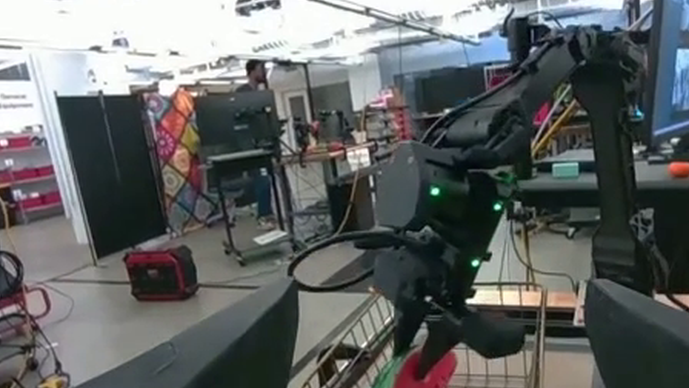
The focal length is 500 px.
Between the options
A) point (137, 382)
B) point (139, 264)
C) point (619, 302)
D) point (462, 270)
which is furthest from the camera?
point (139, 264)

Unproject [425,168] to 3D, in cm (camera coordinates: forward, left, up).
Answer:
(42.2, -6.9, 2.1)

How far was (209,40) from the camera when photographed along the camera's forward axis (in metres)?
5.32

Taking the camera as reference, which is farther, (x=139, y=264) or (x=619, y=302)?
(x=139, y=264)

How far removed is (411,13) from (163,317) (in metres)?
3.72

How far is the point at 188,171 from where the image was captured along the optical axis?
196.88 inches

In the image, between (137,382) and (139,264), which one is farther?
(139,264)

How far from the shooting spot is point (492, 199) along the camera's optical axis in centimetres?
44.2

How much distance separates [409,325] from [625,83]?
14.91 inches

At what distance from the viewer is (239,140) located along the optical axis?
14.366ft

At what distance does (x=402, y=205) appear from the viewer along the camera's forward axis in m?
0.43

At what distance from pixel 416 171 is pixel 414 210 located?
0.03 meters

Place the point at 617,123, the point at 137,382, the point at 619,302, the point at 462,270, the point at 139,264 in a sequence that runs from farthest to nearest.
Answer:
the point at 139,264, the point at 617,123, the point at 462,270, the point at 619,302, the point at 137,382

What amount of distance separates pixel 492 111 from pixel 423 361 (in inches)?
9.80

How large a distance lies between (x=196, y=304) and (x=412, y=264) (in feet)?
11.15

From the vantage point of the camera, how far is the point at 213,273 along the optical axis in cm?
412.9

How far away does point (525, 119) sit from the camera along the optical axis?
0.45 meters

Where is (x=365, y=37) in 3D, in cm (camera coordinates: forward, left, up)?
(541.1, -23.5, 167.3)

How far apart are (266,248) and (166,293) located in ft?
2.88

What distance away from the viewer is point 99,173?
4785 mm

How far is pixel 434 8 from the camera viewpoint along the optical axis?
5.13m

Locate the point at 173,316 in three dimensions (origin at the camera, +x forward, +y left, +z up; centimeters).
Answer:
(345.9, 114.6, -82.8)
